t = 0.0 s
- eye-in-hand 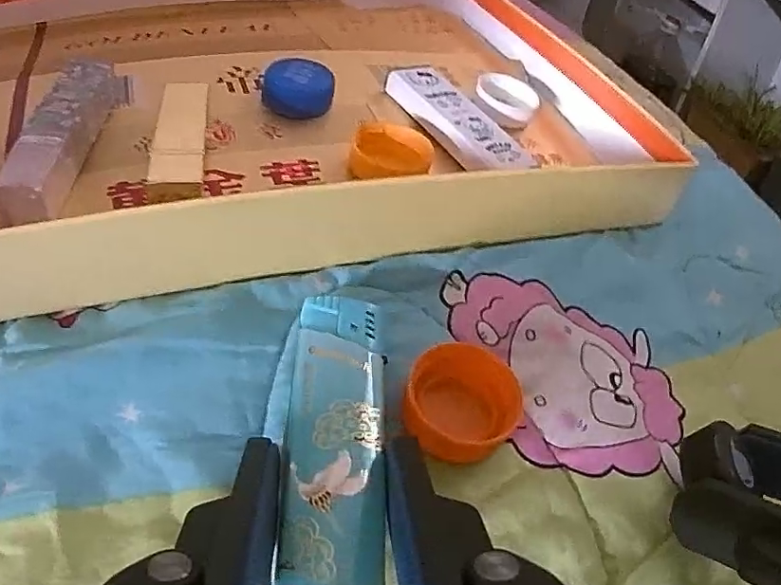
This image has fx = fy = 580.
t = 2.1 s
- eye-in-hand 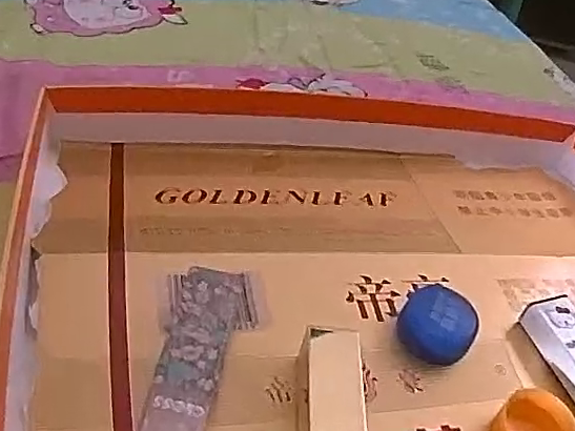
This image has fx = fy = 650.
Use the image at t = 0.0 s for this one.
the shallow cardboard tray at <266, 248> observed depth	16.1 cm
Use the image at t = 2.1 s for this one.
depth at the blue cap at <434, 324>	23.5 cm
